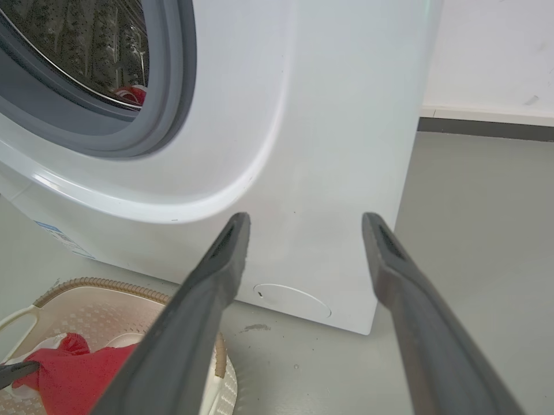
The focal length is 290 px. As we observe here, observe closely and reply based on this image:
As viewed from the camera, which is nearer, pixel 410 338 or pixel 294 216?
pixel 410 338

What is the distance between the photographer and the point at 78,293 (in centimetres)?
43.0

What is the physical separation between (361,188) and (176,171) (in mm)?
191

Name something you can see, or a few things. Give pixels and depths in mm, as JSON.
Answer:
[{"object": "dark skirting strip", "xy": [539, 133], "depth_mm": 637}, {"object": "washing machine", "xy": [303, 114], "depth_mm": 166}]

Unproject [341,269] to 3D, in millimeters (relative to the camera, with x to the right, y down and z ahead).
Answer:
(67, 64, 290)

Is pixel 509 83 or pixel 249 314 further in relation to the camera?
pixel 509 83

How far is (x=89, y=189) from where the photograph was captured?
1.277 feet

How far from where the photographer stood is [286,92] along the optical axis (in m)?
0.161

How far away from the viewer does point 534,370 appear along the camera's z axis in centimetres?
36.3

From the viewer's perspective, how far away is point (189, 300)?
76 mm

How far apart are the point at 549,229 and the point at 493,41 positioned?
0.412 m

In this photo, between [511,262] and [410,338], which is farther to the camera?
[511,262]

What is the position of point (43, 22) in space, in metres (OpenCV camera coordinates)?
(-0.371, -0.294, 0.457)

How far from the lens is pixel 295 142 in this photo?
0.603 feet

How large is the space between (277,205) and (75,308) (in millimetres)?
392

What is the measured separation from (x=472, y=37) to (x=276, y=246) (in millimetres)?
650

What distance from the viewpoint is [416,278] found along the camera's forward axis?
7.6cm

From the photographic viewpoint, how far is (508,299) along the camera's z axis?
433 millimetres
